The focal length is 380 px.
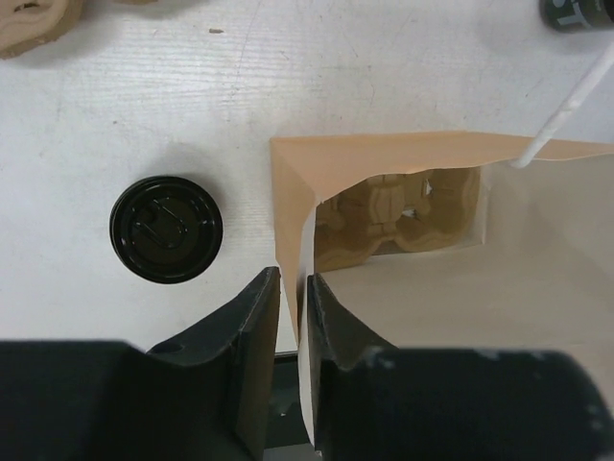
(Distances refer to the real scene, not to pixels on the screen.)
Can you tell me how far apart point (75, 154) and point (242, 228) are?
0.561 ft

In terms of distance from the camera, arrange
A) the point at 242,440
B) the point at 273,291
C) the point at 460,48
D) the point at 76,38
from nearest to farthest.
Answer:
the point at 242,440 → the point at 273,291 → the point at 76,38 → the point at 460,48

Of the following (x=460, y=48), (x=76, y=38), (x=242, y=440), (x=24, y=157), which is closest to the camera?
(x=242, y=440)

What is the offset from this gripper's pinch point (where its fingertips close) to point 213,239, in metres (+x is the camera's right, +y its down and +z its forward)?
(-0.076, -0.013, 0.187)

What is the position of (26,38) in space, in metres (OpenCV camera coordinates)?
(-0.197, -0.139, 0.264)

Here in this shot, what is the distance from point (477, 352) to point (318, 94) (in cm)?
36.3

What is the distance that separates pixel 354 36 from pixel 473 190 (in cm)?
18.5

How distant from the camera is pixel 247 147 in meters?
0.37

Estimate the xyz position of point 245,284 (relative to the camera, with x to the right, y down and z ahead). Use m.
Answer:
(-0.066, 0.055, 0.420)

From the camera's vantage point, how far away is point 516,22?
14.57 inches

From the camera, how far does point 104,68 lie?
1.086 feet

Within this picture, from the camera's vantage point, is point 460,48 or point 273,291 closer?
point 273,291

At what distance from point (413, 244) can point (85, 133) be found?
0.32 meters

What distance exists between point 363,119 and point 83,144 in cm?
26.9

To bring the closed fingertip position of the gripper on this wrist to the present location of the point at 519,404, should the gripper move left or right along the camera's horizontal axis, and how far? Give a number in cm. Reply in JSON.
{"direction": "right", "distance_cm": 2.2}

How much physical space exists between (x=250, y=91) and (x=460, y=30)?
0.698 ft

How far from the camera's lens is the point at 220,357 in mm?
64

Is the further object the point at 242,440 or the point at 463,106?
the point at 463,106

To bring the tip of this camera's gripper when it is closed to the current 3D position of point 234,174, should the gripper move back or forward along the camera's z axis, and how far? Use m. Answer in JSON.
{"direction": "forward", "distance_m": 0.229}

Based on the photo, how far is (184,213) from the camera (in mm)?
329

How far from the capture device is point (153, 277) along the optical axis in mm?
321

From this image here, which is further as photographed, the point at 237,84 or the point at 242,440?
the point at 237,84

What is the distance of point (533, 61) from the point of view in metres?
0.39

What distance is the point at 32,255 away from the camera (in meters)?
0.38

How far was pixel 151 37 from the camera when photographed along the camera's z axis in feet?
1.08

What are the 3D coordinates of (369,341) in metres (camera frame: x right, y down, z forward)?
(0.014, 0.022, 0.080)

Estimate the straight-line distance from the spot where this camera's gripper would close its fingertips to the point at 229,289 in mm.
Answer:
284
